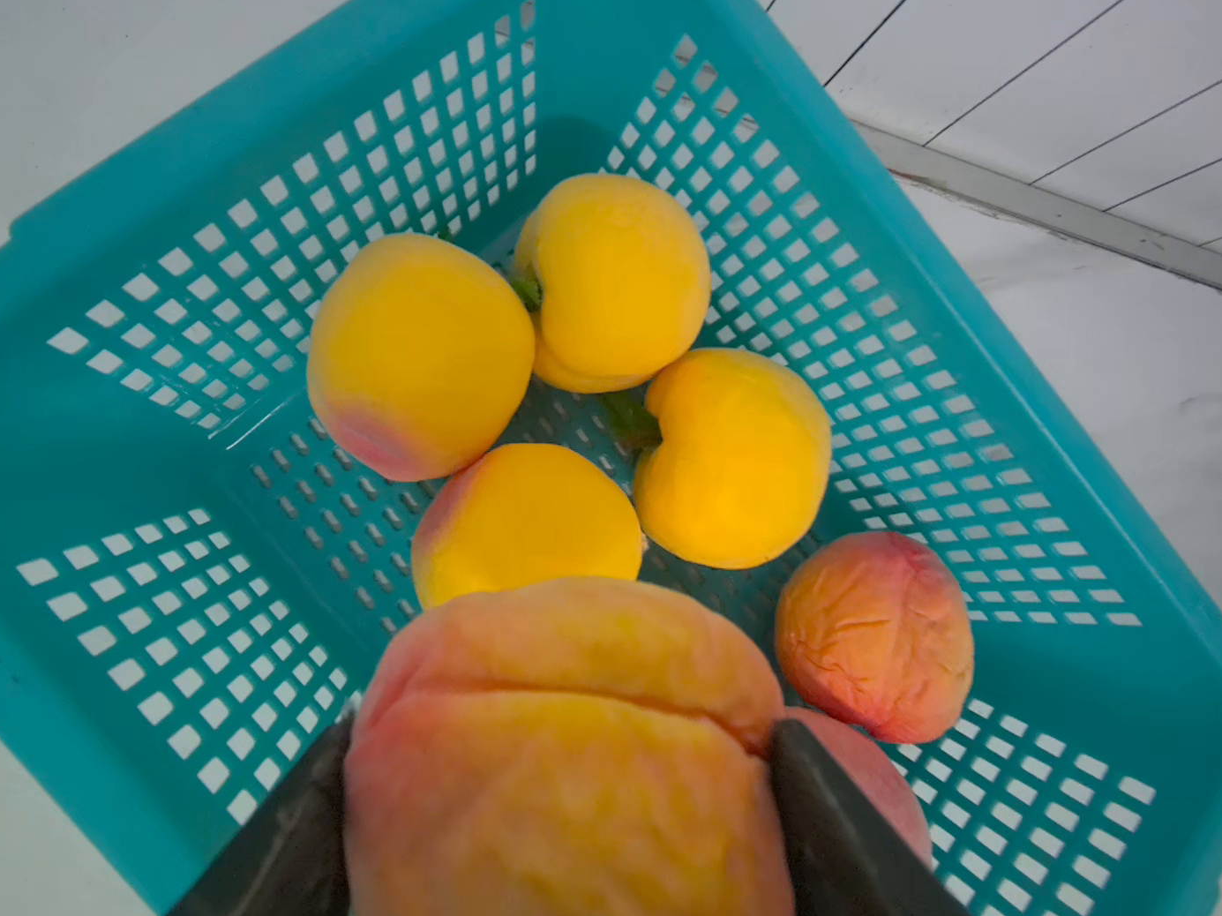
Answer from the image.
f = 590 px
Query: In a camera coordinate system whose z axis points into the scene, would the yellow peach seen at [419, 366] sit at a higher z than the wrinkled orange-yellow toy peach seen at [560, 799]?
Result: Yes.
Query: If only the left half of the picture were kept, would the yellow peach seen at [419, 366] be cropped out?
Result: No.
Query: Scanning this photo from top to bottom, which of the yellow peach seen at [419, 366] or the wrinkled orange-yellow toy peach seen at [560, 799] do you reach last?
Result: The wrinkled orange-yellow toy peach.
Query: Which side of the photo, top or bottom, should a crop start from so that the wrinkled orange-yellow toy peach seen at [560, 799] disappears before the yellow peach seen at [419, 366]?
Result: Bottom.
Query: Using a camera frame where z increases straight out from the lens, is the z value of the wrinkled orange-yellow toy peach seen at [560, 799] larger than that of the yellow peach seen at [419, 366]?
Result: No.
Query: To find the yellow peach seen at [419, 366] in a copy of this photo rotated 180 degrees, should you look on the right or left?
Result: Right.
